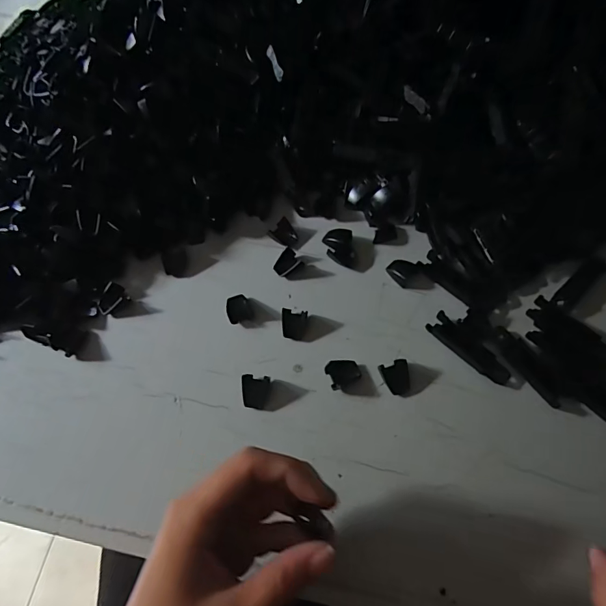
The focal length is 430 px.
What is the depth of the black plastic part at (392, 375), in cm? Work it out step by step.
Opposite edges: (399, 358), (399, 396)
True size ~ 2.6 cm
Size in pixels = 396 - 358 = 38 px
Depth = focal length * true size / size in pixels = 430 * 2.6 / 38 = 29.4 cm
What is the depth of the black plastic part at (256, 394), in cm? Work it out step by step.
Opposite edges: (251, 374), (251, 408)
True size ~ 2.4 cm
Size in pixels = 408 - 374 = 34 px
Depth = focal length * true size / size in pixels = 430 * 2.4 / 34 = 30.4 cm
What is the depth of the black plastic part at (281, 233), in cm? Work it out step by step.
Opposite edges: (276, 224), (295, 245)
True size ~ 2.4 cm
Size in pixels = sqrt((295 - 276)**2 + (245 - 224)**2) = 28 px
Depth = focal length * true size / size in pixels = 430 * 2.4 / 28 = 36.9 cm
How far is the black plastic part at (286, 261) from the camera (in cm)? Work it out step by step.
Opposite edges: (274, 271), (295, 253)
True size ~ 2.3 cm
Size in pixels = sqrt((295 - 274)**2 + (271 - 253)**2) = 28 px
Depth = focal length * true size / size in pixels = 430 * 2.3 / 28 = 35.3 cm
